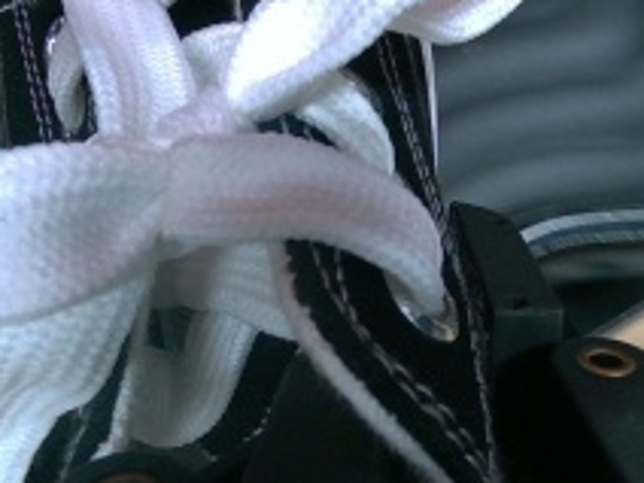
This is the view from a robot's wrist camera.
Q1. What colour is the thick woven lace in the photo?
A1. White

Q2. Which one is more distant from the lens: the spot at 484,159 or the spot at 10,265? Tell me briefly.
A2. The spot at 484,159 lies farther out.

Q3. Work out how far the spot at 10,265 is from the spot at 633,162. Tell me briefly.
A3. My estimate is 17.4 cm.

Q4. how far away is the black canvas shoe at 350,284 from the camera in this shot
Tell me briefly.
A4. It's roughly 7.6 cm from the lens.

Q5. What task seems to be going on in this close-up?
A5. Handling or tying shoelaces

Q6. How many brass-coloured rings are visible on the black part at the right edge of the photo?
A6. One

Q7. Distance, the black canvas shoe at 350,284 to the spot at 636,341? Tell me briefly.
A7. They're about 22.9 cm apart.

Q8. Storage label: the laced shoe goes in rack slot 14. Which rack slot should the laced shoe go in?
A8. The laced shoe should go in rack slot 14.

